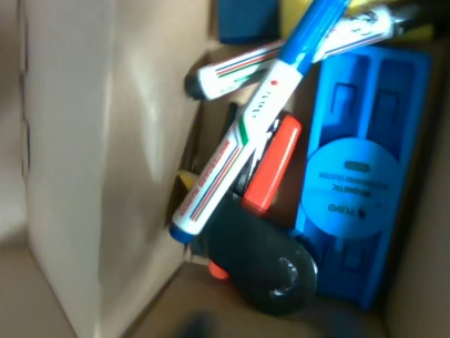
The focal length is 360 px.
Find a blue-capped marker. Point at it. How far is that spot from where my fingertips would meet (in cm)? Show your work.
Where the fingertips would meet: pixel (258, 327), depth ≈ 9.5 cm
Blue-capped marker: pixel (289, 67), depth ≈ 15.6 cm
Forward = object depth − fingertip depth = 15.6 − 9.5 = 6.1 cm
Right of the fingertips ≈ 1.3 cm
Down from the fingertips ≈ -9.1 cm
Distance = √(forward² + right² + down²) = √(6.1² + 1.3² + (-9.1)²) = 11.0 cm
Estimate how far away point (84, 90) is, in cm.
13.4
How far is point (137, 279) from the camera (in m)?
0.171
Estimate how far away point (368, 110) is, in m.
0.181
